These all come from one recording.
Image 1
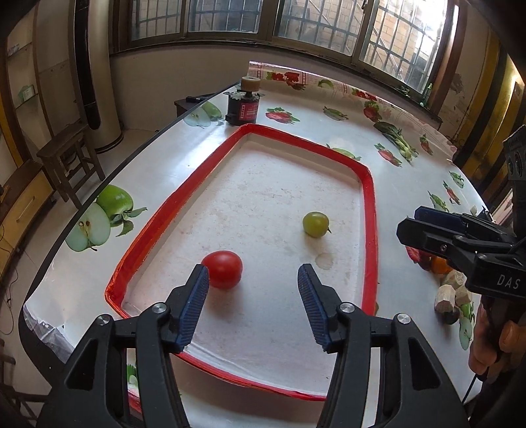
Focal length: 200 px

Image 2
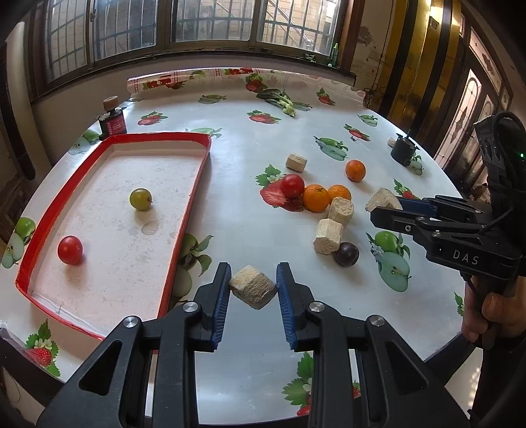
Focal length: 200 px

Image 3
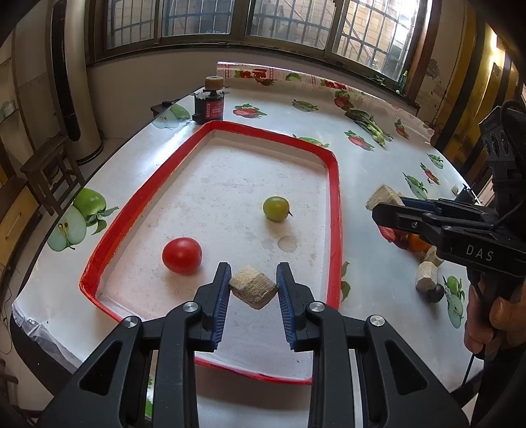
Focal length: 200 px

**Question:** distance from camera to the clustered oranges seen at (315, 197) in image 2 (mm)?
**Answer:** 234 millimeters, roughly.

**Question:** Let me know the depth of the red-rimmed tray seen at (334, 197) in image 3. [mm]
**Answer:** Close to 233 millimeters.

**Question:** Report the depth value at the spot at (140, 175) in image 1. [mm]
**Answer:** Estimated at 219 millimeters.

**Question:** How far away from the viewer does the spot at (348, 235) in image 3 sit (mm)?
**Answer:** The spot at (348, 235) in image 3 sits about 224 millimeters away.

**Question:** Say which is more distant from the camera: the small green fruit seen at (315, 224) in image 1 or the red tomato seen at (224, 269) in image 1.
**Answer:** The small green fruit, I'd say.

